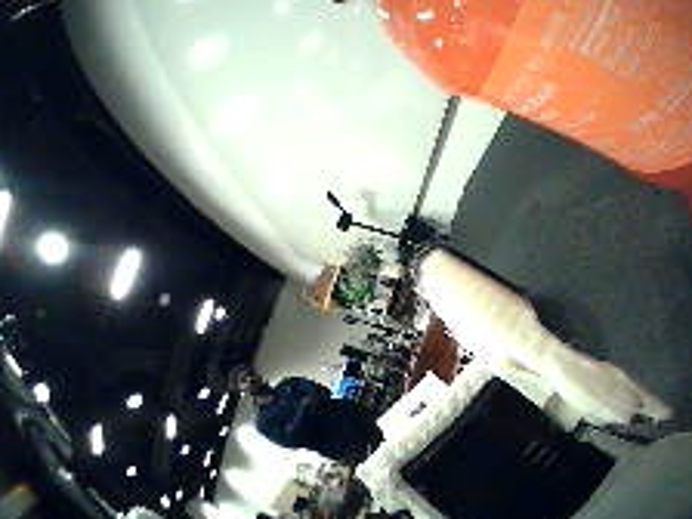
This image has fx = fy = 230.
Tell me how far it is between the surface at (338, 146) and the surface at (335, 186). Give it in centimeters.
Around 31.8 centimeters.
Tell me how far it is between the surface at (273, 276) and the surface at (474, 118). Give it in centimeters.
Around 638.8 centimeters.
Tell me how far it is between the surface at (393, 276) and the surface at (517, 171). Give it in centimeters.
Around 125.3 centimeters.
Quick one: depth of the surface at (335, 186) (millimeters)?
Around 1192 millimeters.
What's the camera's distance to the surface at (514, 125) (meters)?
Around 0.379 meters.
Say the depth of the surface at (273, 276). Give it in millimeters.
Around 6415 millimeters.
